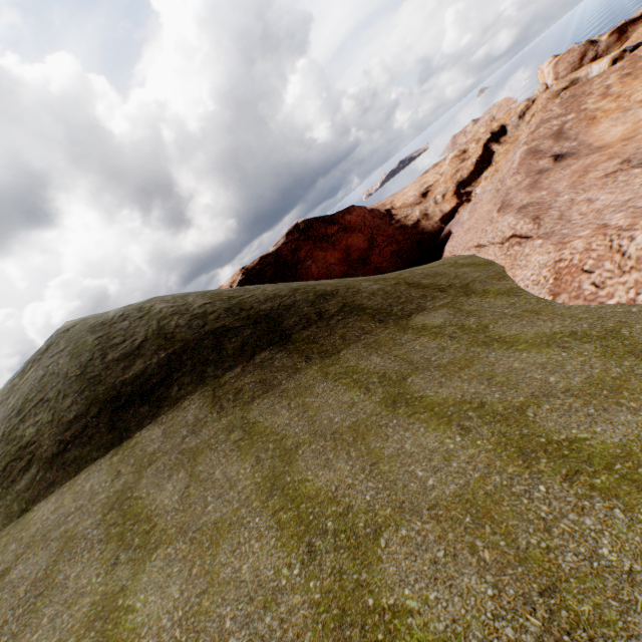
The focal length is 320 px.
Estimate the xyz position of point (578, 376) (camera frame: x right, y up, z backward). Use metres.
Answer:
(4.57, -0.99, -5.70)

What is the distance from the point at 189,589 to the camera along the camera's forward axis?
4723 millimetres

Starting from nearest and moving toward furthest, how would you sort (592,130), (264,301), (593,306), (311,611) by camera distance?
1. (311,611)
2. (593,306)
3. (264,301)
4. (592,130)

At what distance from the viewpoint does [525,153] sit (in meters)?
21.3

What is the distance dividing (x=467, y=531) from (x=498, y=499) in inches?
23.4

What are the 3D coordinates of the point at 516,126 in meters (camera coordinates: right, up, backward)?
(23.78, 23.66, -39.12)

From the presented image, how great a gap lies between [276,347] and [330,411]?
173 inches

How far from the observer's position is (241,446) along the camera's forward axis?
7898 millimetres

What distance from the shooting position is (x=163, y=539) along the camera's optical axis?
611 centimetres

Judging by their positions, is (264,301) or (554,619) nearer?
(554,619)

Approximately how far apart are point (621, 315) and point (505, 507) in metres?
6.00

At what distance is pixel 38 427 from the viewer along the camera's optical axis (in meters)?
11.4

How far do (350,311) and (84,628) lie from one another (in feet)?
35.1

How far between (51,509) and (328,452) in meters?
8.02

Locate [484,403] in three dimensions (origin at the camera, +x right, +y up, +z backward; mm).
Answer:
(3087, -1567, -6078)

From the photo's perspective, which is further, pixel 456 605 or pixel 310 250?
pixel 310 250

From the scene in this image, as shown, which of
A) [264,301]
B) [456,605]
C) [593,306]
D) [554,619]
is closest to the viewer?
[554,619]

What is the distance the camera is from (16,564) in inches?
286

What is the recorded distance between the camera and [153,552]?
5.87 m

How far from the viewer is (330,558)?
4.24 m

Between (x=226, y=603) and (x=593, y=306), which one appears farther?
(x=593, y=306)

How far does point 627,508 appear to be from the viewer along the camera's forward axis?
3279 mm

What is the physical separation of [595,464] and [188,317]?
45.1ft
